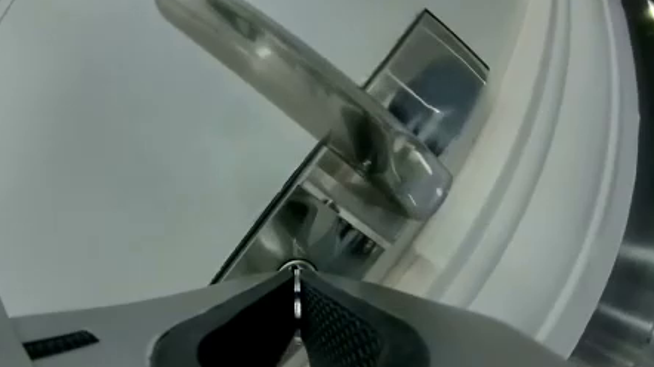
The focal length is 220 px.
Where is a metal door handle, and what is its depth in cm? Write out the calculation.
Pixel: (280, 65)
Edges: (280, 108), (321, 58)
Size in the image = √((321 − 280)² + (108 − 58)²) = 65 px
Physical size ≈ 2.0 cm
Depth = focal length × physical size / size in the image = 220 × 2.0 / 65 = 6.8 cm
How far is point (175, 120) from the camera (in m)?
0.13
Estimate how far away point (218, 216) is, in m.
0.13
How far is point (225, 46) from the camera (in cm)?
6.5
